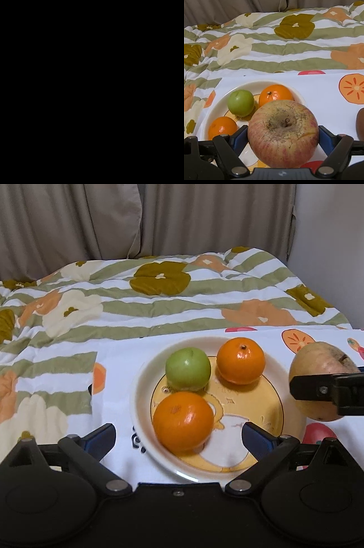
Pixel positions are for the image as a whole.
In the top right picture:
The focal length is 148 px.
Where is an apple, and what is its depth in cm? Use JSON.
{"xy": [283, 135], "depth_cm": 10.8}
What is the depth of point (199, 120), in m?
0.30
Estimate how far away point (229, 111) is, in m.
0.30
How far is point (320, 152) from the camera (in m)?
0.22
